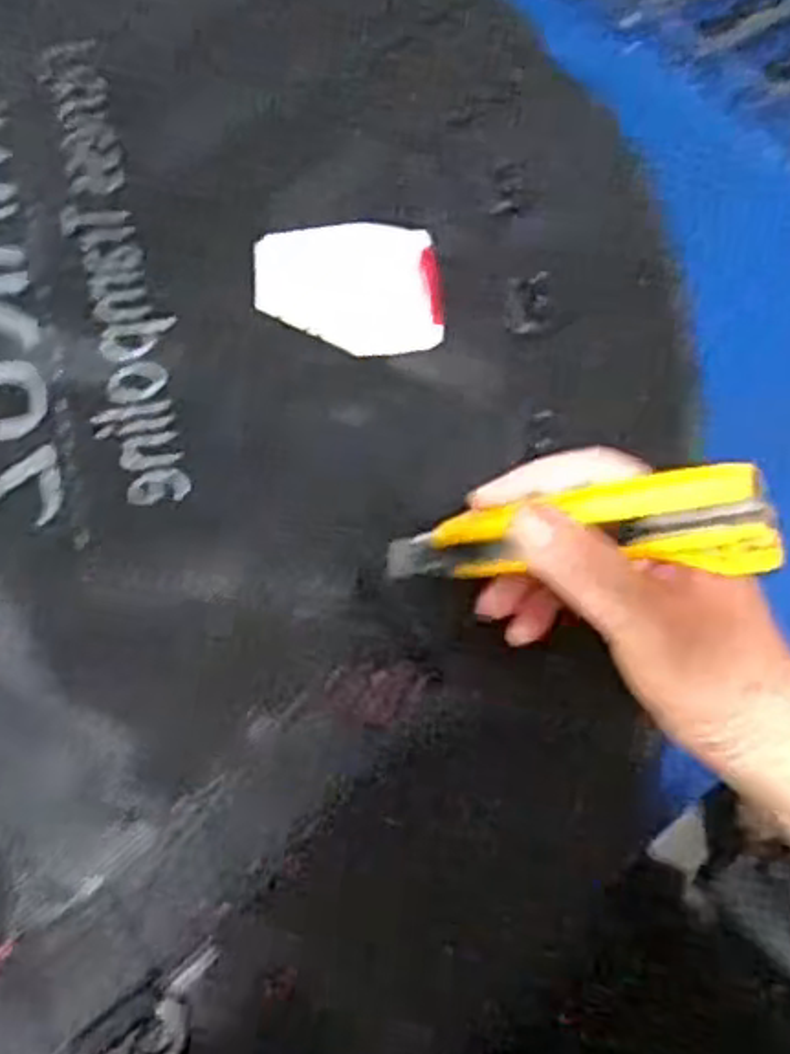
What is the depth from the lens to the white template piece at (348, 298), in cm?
55.4
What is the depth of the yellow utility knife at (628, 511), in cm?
41.7
